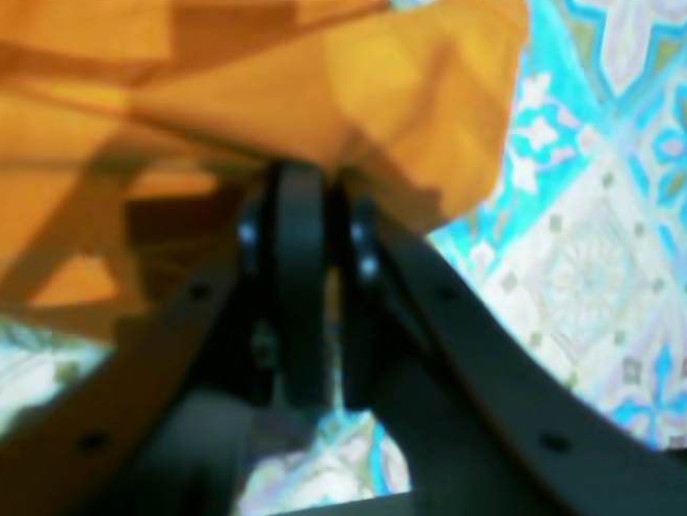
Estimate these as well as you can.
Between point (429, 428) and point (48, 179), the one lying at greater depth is point (48, 179).
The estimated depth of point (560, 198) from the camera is 24.9 cm.
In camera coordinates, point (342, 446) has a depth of 22.8 cm.
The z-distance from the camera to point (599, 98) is 24.7 cm.
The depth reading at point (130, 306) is 15.1 cm.
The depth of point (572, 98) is 24.1 cm.
